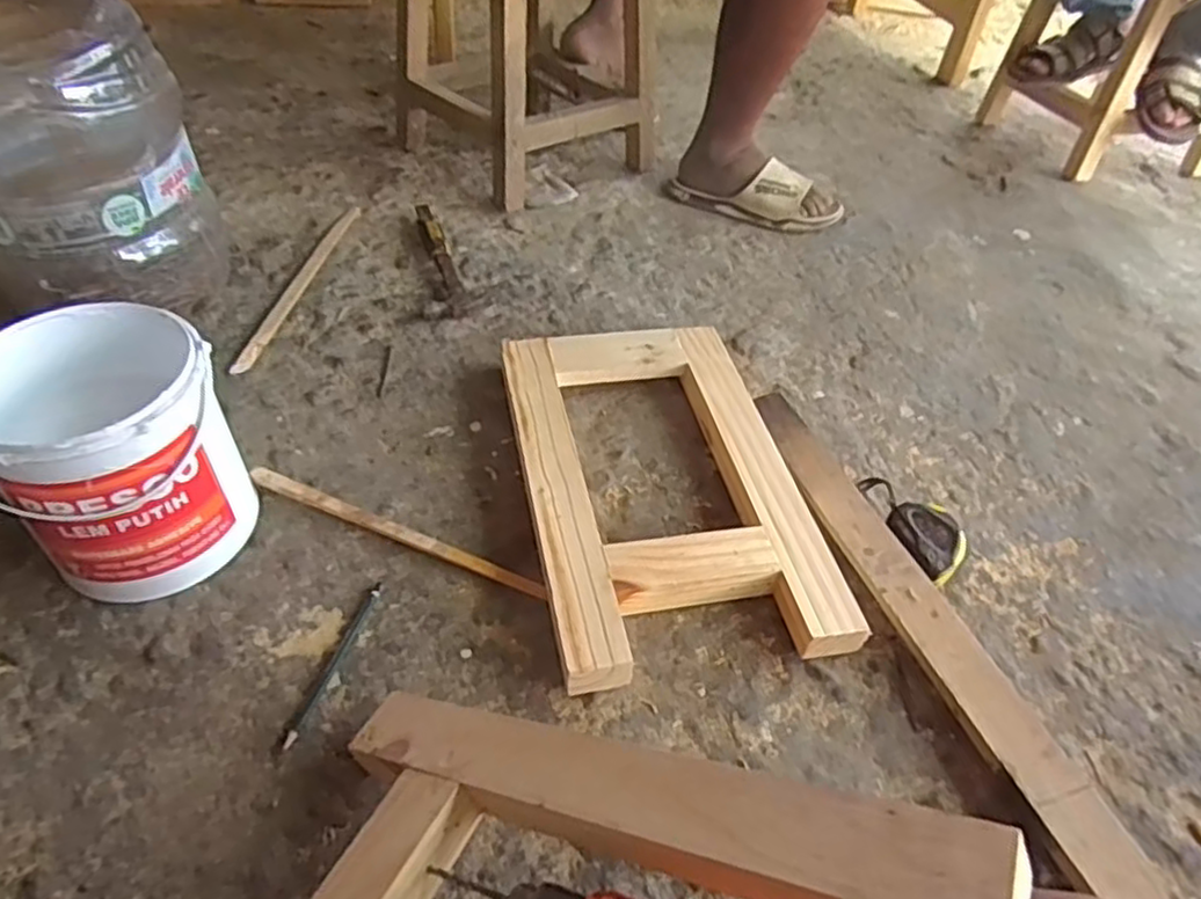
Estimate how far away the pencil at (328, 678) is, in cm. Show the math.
Edges: (382, 583), (279, 753)
Actual size across the line of sight ≈ 16.5 cm
Size in the image = √((382 − 279)² + (753 − 583)²) = 199 px
Focal length ≈ 790 px
Distance = focal length × actual size / size in the image = 790 × 16.5 / 199 = 65.5 cm
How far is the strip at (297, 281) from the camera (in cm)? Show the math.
Edges: (355, 206), (234, 376)
Actual size across the line of sight ≈ 27.6 cm
Size in the image = √((355 − 234)² + (376 − 206)²) = 209 px
Distance = focal length × actual size / size in the image = 790 × 27.6 / 209 = 104.3 cm
